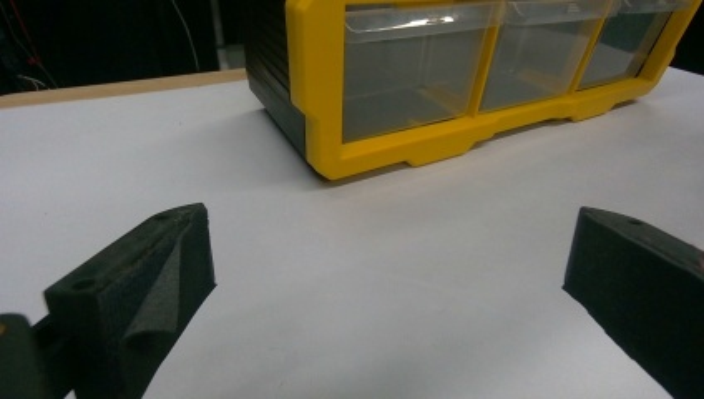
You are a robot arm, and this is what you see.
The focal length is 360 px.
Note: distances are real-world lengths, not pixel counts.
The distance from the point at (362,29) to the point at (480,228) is 0.13 m.
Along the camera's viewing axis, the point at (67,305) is 0.05 m out.
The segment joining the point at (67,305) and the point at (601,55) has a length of 0.41 m.
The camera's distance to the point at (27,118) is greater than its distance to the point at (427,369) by 0.15 m.
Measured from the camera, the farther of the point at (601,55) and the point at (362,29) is the point at (601,55).
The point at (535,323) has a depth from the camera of 0.17 m.
